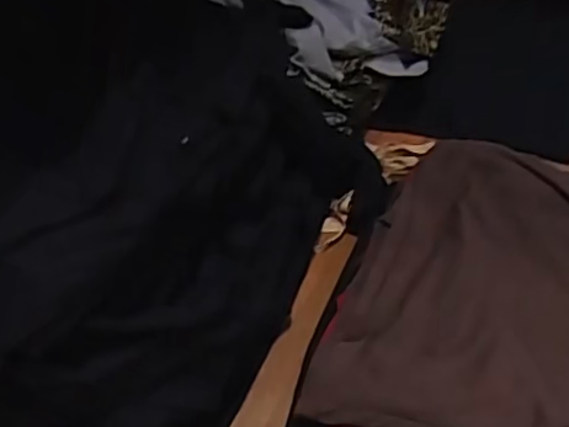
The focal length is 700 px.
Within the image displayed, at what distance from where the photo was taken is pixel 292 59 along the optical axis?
1.105m

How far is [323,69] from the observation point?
3.764 feet

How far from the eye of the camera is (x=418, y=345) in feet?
2.600

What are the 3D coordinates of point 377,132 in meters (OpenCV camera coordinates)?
(0.158, -0.137, 1.226)

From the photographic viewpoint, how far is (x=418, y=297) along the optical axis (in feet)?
2.792

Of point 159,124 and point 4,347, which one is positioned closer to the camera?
point 4,347

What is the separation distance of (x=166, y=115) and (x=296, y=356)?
1.176 ft

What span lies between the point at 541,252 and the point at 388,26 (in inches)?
19.97

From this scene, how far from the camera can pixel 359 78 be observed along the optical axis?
1.191 meters

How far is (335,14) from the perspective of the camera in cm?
116.3

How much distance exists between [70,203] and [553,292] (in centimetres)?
58.8

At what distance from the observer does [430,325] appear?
81.8cm

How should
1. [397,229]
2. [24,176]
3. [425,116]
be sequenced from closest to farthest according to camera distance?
[24,176], [397,229], [425,116]

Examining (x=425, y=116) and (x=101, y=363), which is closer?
(x=101, y=363)

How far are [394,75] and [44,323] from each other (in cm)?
78.1

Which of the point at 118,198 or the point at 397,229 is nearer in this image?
the point at 118,198

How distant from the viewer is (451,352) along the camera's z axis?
0.782m

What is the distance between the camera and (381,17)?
1232 mm

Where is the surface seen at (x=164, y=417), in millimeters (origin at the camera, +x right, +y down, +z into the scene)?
(-136, 231, 770)

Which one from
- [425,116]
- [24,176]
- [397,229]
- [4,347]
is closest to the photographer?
[4,347]

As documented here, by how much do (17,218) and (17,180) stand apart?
62 mm

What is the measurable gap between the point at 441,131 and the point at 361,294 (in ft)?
2.139

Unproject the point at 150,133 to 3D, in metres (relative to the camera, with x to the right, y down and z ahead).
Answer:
(-0.147, -0.087, 0.772)
